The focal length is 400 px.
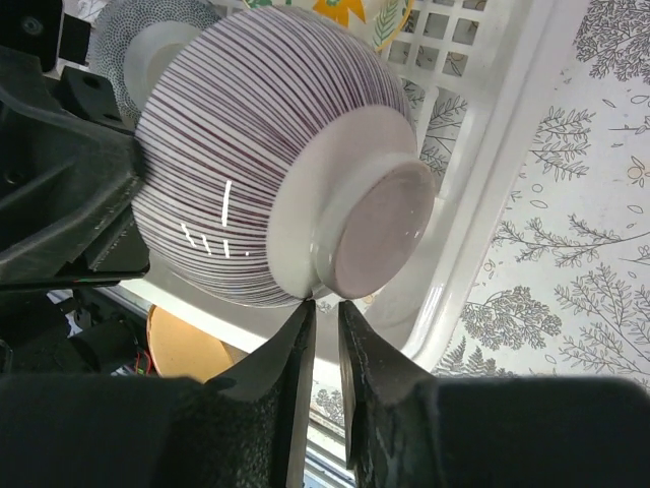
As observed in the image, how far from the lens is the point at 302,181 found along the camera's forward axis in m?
0.111

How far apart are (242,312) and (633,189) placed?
261 mm

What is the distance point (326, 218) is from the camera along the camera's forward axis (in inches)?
4.46

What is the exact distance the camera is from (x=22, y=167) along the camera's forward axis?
0.158m

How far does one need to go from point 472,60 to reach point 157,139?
0.784ft

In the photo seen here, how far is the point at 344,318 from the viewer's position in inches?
4.84

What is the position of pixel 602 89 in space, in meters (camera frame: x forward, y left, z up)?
(0.246, -0.172, 0.100)

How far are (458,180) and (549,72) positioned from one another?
5.66 inches

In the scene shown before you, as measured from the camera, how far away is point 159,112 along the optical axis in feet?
0.363

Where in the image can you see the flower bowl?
(381, 14)

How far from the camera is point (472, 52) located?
27.0cm

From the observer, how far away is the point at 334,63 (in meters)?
0.110

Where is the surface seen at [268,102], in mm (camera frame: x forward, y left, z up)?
(105, 16, 39)

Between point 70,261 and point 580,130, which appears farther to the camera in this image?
point 580,130

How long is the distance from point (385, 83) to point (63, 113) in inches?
4.79

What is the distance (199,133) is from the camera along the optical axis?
0.108 meters

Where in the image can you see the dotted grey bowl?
[153, 25]

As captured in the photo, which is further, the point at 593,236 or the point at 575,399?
the point at 593,236

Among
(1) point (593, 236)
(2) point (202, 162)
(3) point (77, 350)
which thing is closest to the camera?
(2) point (202, 162)
